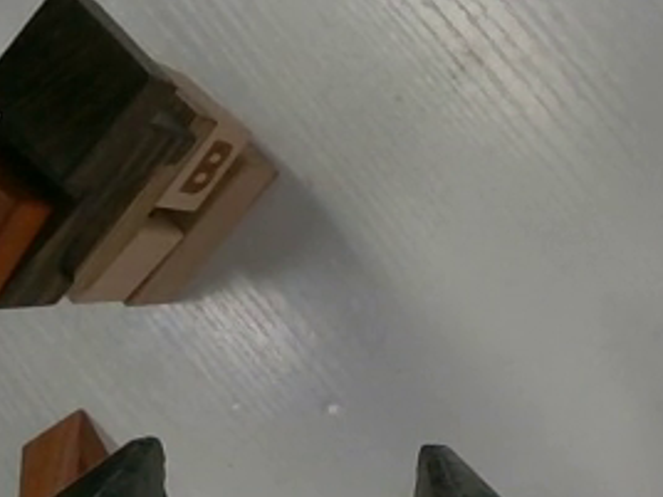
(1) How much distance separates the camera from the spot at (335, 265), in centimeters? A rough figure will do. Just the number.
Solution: 31
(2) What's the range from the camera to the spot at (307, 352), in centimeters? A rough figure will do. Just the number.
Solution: 31
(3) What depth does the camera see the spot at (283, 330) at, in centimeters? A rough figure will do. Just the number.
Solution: 32
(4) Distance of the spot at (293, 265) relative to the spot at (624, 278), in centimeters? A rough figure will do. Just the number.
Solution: 10
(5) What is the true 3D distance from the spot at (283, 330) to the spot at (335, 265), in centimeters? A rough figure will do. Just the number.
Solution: 3
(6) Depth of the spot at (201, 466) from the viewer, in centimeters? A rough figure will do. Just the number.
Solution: 32
